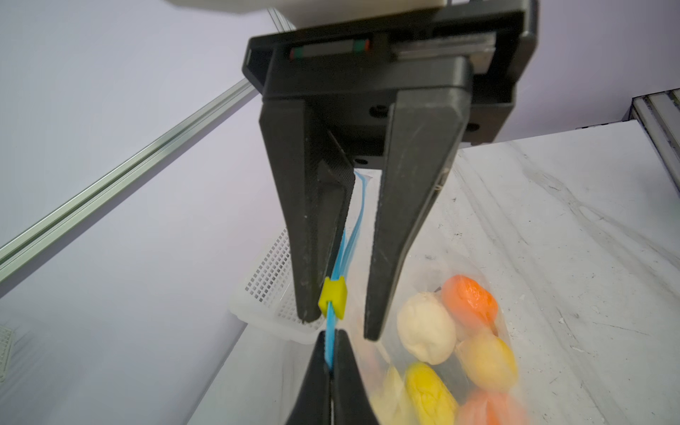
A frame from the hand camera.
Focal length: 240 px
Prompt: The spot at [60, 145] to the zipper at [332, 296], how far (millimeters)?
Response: 507 mm.

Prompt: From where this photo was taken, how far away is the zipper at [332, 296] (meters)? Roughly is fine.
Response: 0.09 m.

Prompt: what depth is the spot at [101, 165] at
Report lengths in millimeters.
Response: 396 mm.

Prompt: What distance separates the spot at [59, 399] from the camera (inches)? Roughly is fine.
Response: 14 in.

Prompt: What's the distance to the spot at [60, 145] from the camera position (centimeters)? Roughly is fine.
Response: 36 cm.

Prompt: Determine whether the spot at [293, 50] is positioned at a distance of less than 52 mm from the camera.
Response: No.

